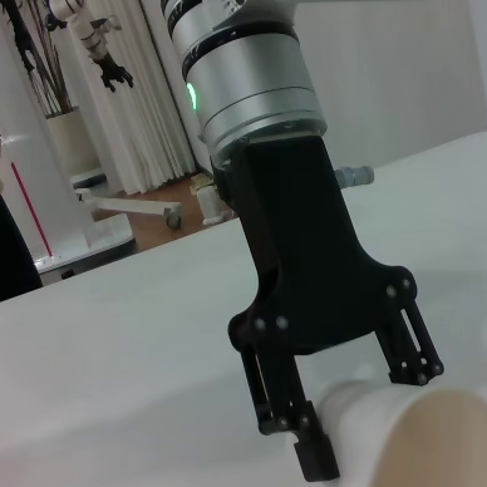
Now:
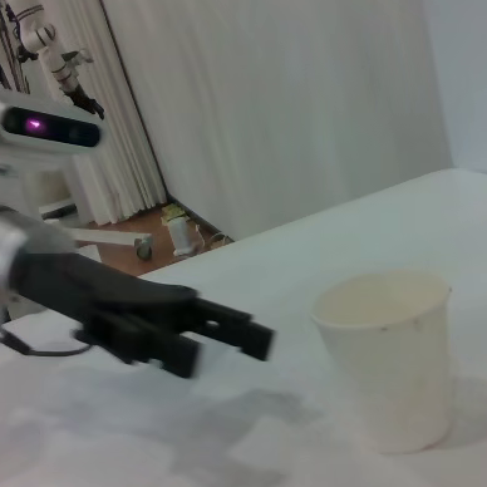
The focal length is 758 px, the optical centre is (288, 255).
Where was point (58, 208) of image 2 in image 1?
[88, 178]
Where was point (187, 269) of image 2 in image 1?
[219, 234]
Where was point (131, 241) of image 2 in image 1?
[160, 210]
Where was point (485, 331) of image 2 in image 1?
out of view
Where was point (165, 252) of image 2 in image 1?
[193, 221]
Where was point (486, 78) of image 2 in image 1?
out of view
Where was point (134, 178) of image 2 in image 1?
[163, 148]
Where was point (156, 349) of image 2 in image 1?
moved
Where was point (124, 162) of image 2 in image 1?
[153, 131]
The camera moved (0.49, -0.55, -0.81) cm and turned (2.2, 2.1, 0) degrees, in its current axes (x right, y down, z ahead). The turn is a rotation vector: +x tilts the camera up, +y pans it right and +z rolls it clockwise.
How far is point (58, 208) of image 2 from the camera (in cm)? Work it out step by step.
Same point in image 1: (88, 178)
Lens distortion: small
With the camera's turn undone = (88, 178) rotated by (-2.2, -2.1, 0) degrees = (59, 207)
Shift in x = 59 - 58 = 1 px, too small to triangulate
Depth by eye: about 530.5 cm
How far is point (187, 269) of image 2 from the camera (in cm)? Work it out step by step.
Same point in image 1: (219, 234)
Lens distortion: small
With the camera's turn undone = (219, 234) rotated by (-2.2, -2.1, 0) degrees = (191, 263)
Shift in y = 263 - 269 = -6 px, too small to triangulate
Depth by eye: about 79.5 cm
